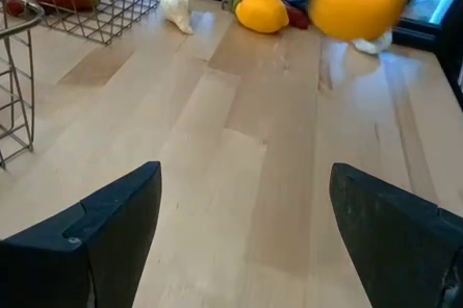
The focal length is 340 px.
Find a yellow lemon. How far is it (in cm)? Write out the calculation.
Position in the image: (261, 13)
Edge pixels: (235, 13), (287, 13)
Size in pixels = 287 − 235 = 52 px
Actual size ≈ 7.9 cm
Distance = focal length × actual size / size in pixels = 340 × 7.9 / 52 = 51.7 cm
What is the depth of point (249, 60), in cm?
45.8
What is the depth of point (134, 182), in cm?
8.9
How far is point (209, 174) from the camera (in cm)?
30.6
